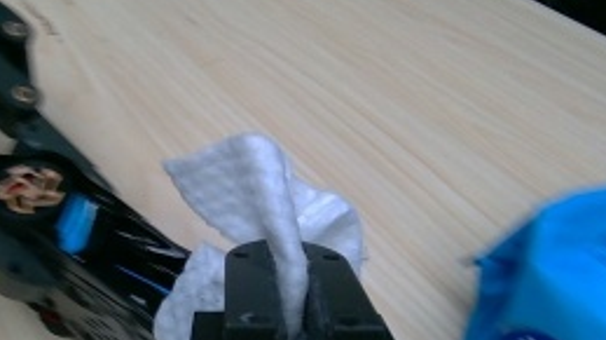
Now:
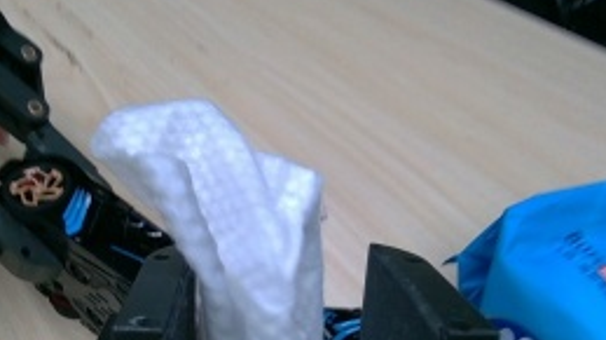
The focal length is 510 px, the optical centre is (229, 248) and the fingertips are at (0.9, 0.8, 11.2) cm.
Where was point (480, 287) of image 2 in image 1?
[504, 293]
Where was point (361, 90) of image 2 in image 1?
[363, 72]
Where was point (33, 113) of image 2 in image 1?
[22, 101]
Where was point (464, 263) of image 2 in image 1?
[488, 267]
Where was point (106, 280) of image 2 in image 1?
[109, 305]
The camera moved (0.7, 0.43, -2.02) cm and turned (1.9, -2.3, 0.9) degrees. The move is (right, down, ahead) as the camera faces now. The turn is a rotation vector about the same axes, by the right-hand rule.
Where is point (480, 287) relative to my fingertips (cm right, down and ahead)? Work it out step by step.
Match in image 1: (504, 293)
Lens distortion: small
Corrected for the turn = (504, 293) rotated by (-1.9, 2.3, -0.9) degrees = (533, 307)
Shift in x = 533 − 480 = 53 px
Pixels from centre = 533 − 229 = 304 px
Depth = (focal length × move right − pixels from centre × move ahead) ÷ shift = (510 × 0.7 − 304 × (-2.02)) ÷ 53 = (357 − (-614.08)) ÷ 53 = 971.08 ÷ 53 = 18.3 cm
Right of the camera = (x − centre x) × depth ÷ focal length = (480 − 229) × 18.3 ÷ 510 = 9.0 cm
Down from the camera = (y − centre y) × depth ÷ focal length = (287 − 248) × 18.3 ÷ 510 = 1.4 cm
From the fingertips = (right, down, depth) − fingertips = (9.0, 1.4, 18.3) − (0.9, 0.8, 11.2) = (8.1, 0.6, 7.1) cm
Between the fingers? no
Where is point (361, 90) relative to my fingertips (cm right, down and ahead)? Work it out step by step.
Match in image 1: (363, 72)
Lens distortion: small
Corrected for the turn = (363, 72) rotated by (-1.9, 2.3, -0.9) degrees = (381, 87)
Shift in x = 381 − 361 = 20 px
Pixels from centre = 381 − 229 = 152 px
Depth = (focal length × move right − pixels from centre × move ahead) ÷ shift = (510 × 0.7 − 152 × (-2.02)) ÷ 20 = (357 − (-307.04)) ÷ 20 = 664.04 ÷ 20 = 33.2 cm
Right of the camera = (x − centre x) × depth ÷ focal length = (361 − 229) × 33.2 ÷ 510 = 8.6 cm
Down from the camera = (y − centre y) × depth ÷ focal length = (90 − 248) × 33.2 ÷ 510 = -10.3 cm
From the fingertips = (right, down, depth) − fingertips = (8.6, -10.3, 33.2) − (0.9, 0.8, 11.2) = (7.7, -11.1, 22.0) cm
Between the fingers? no
